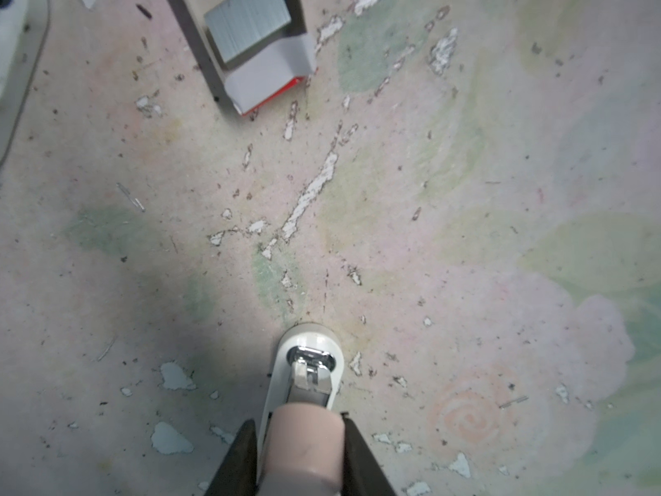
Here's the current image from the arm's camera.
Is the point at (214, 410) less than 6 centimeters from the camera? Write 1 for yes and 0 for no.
0
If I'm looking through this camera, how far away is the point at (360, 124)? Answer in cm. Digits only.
9.8
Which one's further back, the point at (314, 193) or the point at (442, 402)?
point at (442, 402)
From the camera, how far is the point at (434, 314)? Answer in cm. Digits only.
11.7
